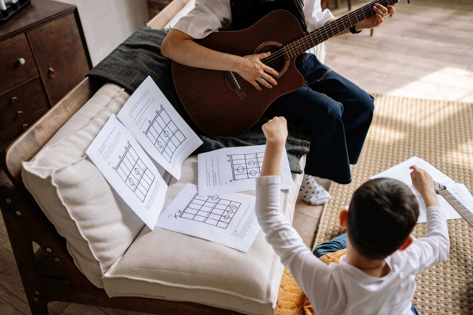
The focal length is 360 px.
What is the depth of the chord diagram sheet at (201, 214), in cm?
108.2
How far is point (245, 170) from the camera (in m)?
1.25
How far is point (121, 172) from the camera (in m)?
1.06
